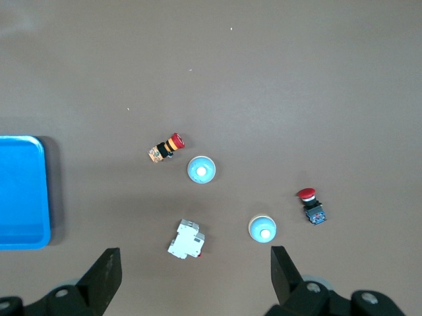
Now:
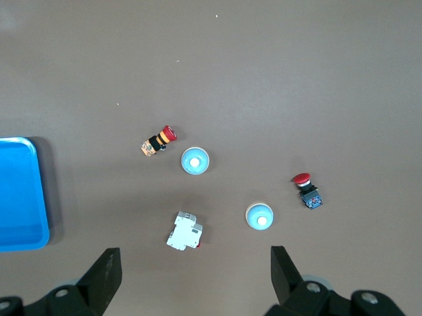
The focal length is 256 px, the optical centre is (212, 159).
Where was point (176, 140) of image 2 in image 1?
[184, 148]
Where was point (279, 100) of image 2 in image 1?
[289, 114]
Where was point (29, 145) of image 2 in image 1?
[37, 144]
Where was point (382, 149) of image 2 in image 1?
[388, 169]
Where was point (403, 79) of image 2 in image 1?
[412, 100]
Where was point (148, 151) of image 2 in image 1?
[155, 157]
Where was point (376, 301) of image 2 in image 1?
on the gripper
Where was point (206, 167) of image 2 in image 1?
[212, 176]
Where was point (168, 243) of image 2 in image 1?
[169, 250]
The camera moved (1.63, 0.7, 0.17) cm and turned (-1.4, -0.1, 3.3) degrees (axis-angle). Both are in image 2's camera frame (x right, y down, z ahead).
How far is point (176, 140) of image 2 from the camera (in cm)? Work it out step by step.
Match in image 1: (184, 148)
Lens distortion: small
Without the rotation = (184, 148) rotated by (1.4, 0.1, -3.3) degrees = (184, 143)
Parallax in x = 184 − 176 = 8 px, too small to triangulate
Depth ≈ 58.5 cm
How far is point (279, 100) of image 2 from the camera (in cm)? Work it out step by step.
Match in image 1: (289, 114)
Lens distortion: small
Without the rotation = (289, 114) rotated by (1.4, 0.1, -3.3) degrees = (287, 103)
Parallax in x = 287 − 279 = 8 px, too small to triangulate
Depth ≈ 56.9 cm
